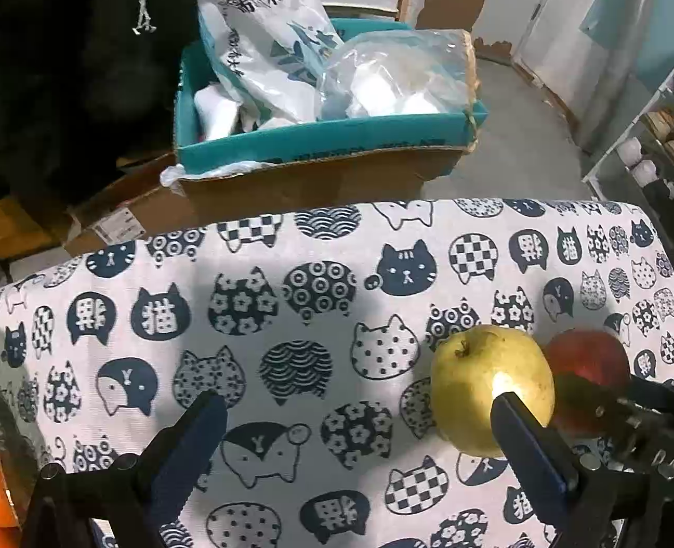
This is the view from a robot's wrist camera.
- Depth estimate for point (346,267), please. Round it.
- 19 centimeters
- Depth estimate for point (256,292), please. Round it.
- 18 centimeters
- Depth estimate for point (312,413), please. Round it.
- 16 centimeters
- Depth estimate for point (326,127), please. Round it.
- 28 centimeters
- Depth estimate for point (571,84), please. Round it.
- 100 centimeters
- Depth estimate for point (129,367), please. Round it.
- 15 centimeters
